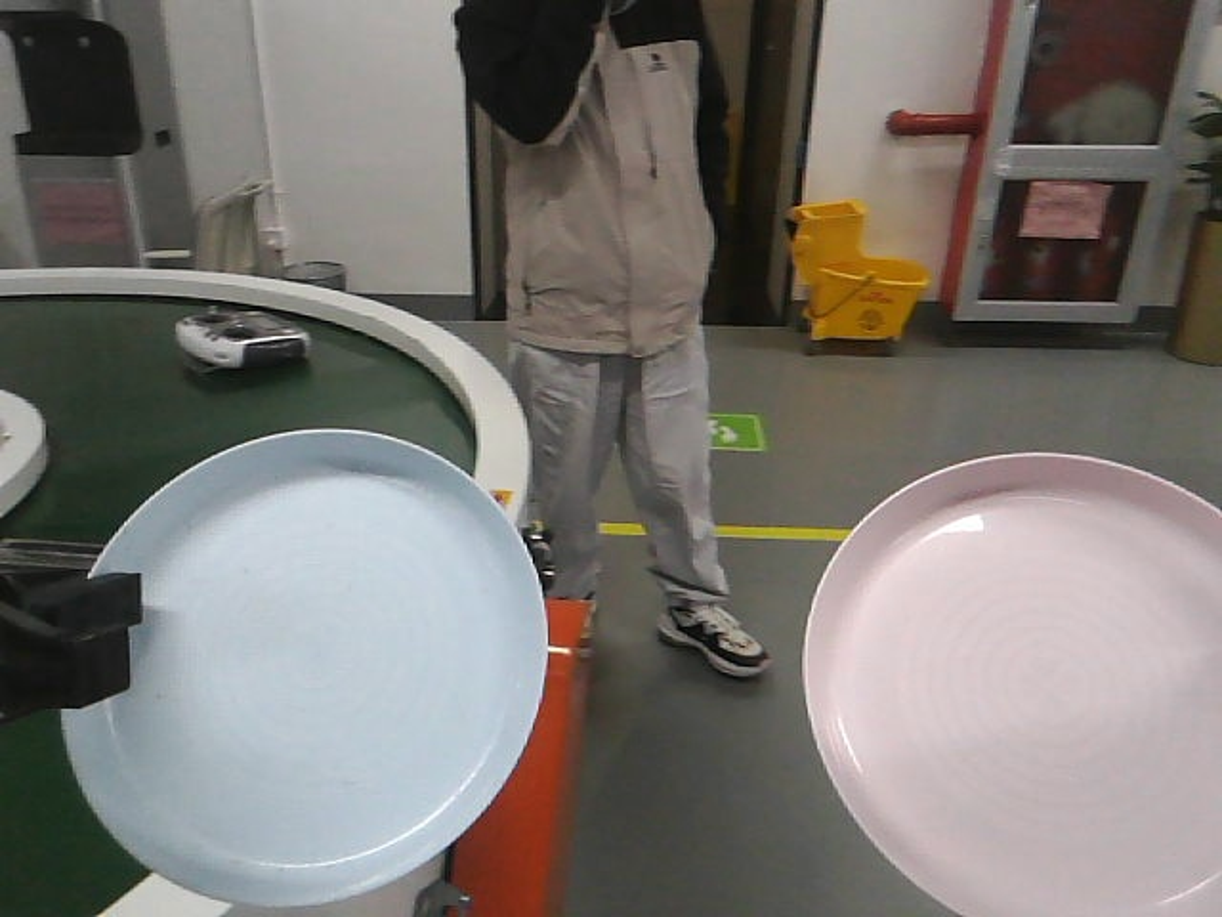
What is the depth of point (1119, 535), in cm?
38.7
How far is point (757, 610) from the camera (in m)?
2.164
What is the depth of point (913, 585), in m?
0.403
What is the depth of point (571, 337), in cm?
166.1
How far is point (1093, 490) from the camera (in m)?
0.391
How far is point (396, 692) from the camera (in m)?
0.385
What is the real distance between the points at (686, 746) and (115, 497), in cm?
113.3
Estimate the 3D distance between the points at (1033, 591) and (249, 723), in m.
0.323
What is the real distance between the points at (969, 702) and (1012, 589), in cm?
5.1
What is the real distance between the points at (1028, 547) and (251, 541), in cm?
33.1
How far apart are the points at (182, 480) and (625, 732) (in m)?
1.574
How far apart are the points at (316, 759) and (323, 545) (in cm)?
8.8
